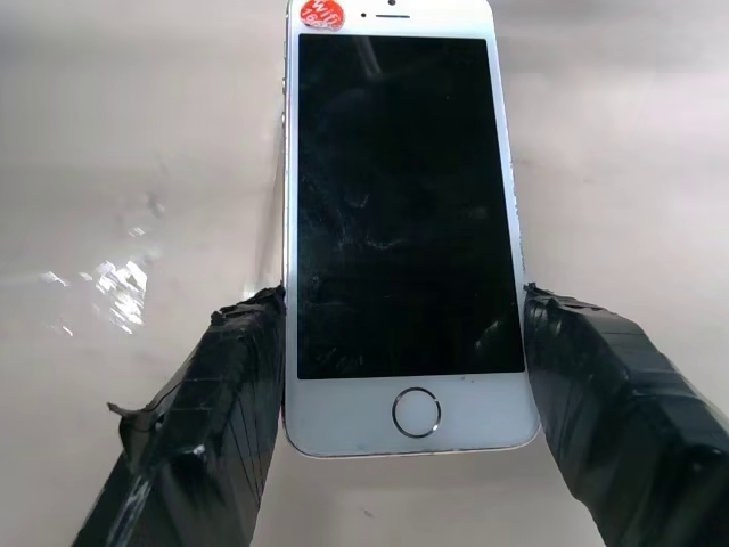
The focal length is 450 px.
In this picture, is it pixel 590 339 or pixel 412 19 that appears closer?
pixel 590 339

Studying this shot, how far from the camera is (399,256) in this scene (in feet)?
0.328

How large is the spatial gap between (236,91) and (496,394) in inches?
5.34

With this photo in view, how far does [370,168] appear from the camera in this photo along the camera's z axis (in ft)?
0.345

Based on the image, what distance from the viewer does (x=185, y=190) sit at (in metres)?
0.150

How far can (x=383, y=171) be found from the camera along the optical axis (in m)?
0.105

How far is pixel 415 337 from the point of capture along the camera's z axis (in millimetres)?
96

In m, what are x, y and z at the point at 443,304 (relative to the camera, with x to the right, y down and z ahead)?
(0.018, 0.007, 0.098)

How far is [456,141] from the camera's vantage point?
10.8 centimetres

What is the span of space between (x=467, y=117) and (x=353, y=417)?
0.248 ft

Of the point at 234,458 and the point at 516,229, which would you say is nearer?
the point at 234,458

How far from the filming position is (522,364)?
96 mm

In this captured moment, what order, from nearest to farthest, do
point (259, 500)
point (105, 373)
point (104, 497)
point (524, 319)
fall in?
1. point (104, 497)
2. point (259, 500)
3. point (524, 319)
4. point (105, 373)

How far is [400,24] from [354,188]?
47 millimetres

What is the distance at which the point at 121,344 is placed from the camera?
134 millimetres

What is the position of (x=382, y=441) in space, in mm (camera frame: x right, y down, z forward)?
(5, 34, 92)

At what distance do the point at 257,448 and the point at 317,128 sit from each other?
0.072 metres

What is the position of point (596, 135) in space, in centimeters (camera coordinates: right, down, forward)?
(9.0, -5.3, 16.8)

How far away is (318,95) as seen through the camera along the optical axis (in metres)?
0.109

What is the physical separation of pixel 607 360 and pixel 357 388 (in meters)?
0.047

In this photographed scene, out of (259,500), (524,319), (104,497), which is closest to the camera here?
(104,497)

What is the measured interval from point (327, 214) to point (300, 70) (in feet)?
0.128

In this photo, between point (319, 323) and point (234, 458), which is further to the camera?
point (319, 323)
